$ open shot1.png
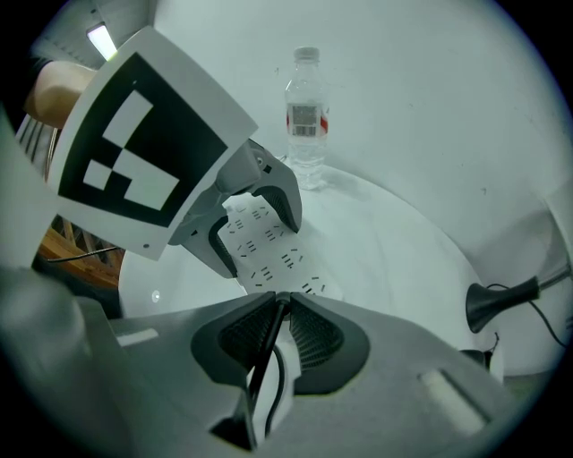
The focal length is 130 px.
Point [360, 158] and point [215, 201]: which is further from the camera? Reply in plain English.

Point [360, 158].

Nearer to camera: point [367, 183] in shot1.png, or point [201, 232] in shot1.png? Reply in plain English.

Looks like point [201, 232] in shot1.png.

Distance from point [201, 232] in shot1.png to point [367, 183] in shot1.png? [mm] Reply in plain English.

Roughly 324 mm in a straight line.

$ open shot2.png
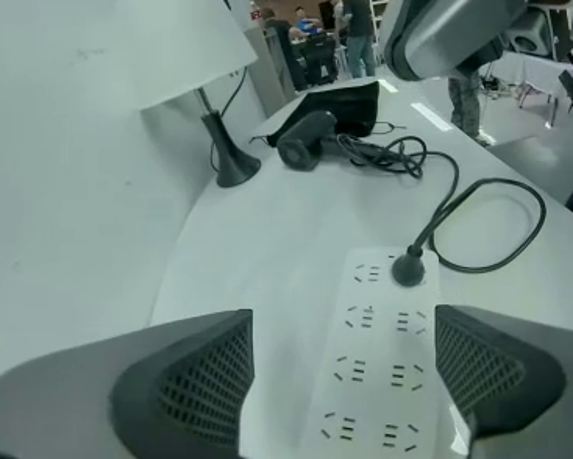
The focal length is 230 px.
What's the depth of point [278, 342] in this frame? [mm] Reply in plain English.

Approximately 234 mm.

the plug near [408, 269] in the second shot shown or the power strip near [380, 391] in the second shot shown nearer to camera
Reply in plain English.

The power strip, I think.

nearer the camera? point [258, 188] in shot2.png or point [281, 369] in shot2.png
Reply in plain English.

Point [281, 369] in shot2.png is nearer.

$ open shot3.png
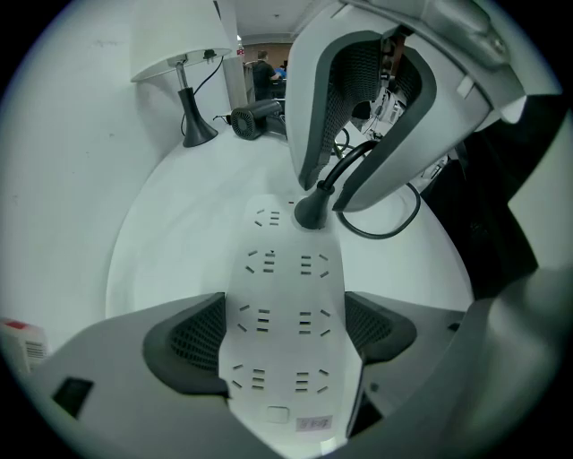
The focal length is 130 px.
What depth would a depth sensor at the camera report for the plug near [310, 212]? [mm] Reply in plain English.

The camera is 108 mm from the plug near [310, 212].

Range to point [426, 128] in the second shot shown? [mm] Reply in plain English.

371 mm from the camera.

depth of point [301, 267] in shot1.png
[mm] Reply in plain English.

157 mm.

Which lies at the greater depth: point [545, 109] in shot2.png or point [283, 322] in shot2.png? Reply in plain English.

Point [545, 109] in shot2.png is farther.

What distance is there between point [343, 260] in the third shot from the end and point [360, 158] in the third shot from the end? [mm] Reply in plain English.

It comes to 231 mm.

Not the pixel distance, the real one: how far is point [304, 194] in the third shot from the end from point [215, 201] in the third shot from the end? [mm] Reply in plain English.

~187 mm

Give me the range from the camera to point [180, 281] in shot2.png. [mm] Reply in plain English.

It's 341 mm away.

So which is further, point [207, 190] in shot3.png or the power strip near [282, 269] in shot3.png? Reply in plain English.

Point [207, 190] in shot3.png, I'd say.

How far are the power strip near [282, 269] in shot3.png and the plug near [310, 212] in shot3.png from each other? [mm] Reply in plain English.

My estimate is 50 mm.

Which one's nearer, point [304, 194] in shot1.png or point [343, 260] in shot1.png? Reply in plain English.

Point [343, 260] in shot1.png is in front.

